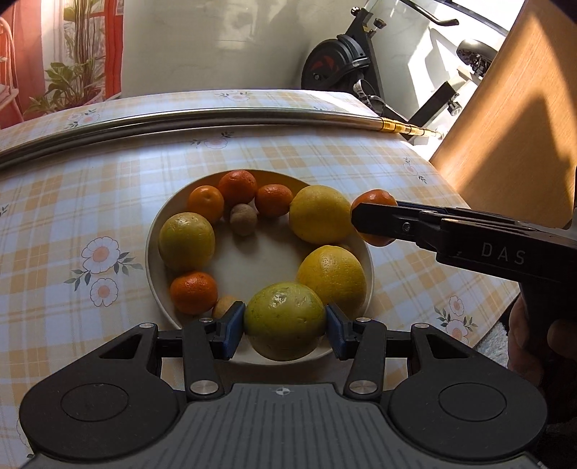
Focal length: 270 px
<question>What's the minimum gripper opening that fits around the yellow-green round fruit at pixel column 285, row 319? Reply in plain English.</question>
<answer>Somewhere near 39 millimeters.</answer>
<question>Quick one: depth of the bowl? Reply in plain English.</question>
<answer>Around 222 millimeters.</answer>
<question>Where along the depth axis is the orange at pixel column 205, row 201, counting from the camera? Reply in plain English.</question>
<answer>The depth is 215 millimeters.</answer>
